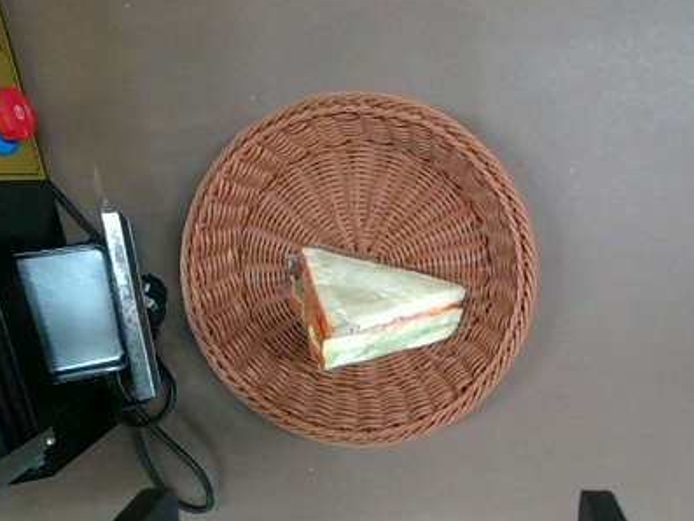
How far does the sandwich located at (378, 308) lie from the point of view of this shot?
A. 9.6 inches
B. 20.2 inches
B
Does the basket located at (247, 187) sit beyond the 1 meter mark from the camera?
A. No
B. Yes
A
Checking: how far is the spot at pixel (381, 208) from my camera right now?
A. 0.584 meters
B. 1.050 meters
A
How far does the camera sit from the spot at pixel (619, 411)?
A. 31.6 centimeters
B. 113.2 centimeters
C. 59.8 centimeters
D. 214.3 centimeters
C
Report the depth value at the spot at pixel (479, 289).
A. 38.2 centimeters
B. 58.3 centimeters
B
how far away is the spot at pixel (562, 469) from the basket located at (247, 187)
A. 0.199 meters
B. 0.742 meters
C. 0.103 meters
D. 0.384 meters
D
